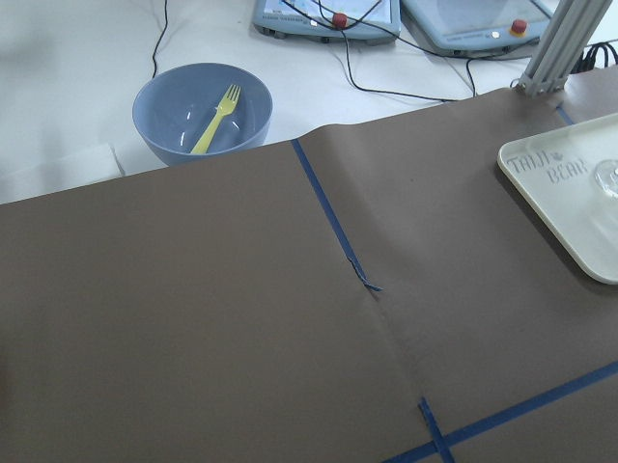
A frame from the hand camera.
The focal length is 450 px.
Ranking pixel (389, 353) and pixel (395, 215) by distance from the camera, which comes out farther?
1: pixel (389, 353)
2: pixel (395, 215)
2
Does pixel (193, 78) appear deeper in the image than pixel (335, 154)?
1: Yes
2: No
1
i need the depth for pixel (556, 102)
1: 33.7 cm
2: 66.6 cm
2
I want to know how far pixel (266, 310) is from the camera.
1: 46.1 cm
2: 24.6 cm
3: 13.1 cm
1
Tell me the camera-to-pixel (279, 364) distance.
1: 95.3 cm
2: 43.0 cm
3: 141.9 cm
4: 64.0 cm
2
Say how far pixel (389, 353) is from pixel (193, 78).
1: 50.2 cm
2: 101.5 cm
1
